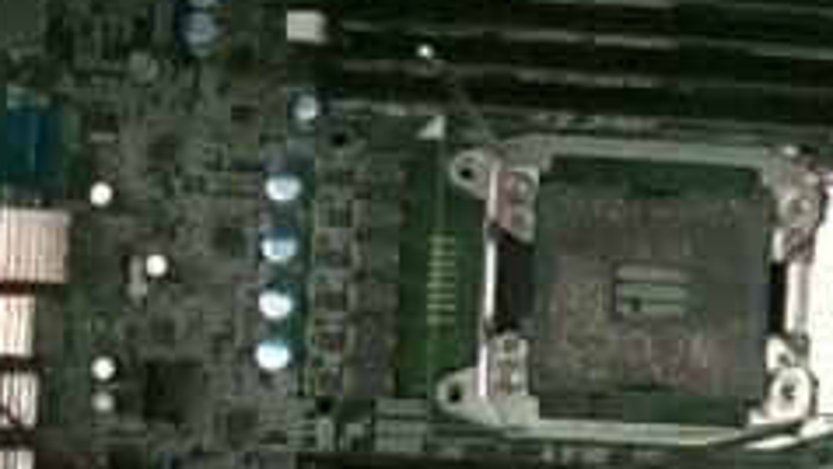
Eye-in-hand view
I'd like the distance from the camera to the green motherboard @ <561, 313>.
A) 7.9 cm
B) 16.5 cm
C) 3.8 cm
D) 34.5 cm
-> D)
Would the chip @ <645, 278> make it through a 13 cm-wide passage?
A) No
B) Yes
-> B)
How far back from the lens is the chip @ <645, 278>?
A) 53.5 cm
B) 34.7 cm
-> B)
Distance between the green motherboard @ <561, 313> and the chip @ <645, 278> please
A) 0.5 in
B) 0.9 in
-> B)
